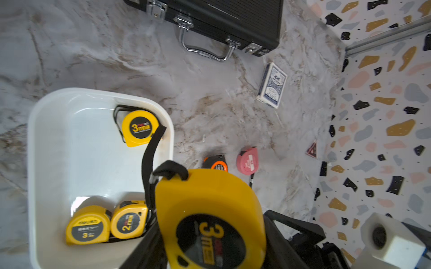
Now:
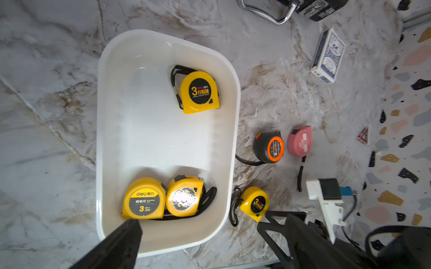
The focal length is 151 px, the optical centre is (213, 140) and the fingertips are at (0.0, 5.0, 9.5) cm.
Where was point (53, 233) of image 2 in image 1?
out of view
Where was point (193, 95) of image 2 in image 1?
[134, 131]
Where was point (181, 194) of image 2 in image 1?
[125, 219]
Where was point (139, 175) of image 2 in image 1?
[84, 204]
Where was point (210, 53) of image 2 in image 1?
[141, 101]
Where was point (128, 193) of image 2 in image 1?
[71, 222]
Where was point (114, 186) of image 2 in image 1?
[57, 217]
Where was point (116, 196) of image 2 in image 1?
[60, 225]
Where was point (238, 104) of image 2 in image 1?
[171, 141]
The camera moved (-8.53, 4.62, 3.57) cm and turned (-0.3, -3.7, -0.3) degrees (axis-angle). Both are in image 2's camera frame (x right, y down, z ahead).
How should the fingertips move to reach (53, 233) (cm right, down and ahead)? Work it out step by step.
In image 1: out of view, so can't triangulate
Depth ≈ 19.9 cm
Right of the camera ≈ -21.0 cm
Down from the camera ≈ 11.6 cm
Offset = (right, down, depth) - fingertips = (-21.0, 11.6, 19.9) - (0.0, 5.0, 9.5) = (-21.0, 6.6, 10.4) cm
Between the fingers? no
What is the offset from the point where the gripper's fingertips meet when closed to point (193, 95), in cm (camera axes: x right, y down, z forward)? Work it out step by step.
In image 1: (134, 131)
Lens distortion: small
Corrected for the turn = (134, 131) rotated by (0.3, 3.7, 0.3) degrees = (146, 130)
Disparity in x = 146 - 193 = -47 px
Pixels from centre = 146 - 213 = -67 px
Depth = (focal length * move right - pixels from centre * move ahead) / disparity = (151 * (-8.53) - (-67) * 3.57) / (-47) = (-1288.03 - (-239.19)) / (-47) = -1048.84 / (-47) = 22.3 cm
Right of the camera ≈ -2.9 cm
Down from the camera ≈ -6.2 cm
Offset = (right, down, depth) - fingertips = (-2.9, -6.2, 22.3) - (0.0, 5.0, 9.5) = (-2.9, -11.2, 12.8) cm
Between the fingers? no
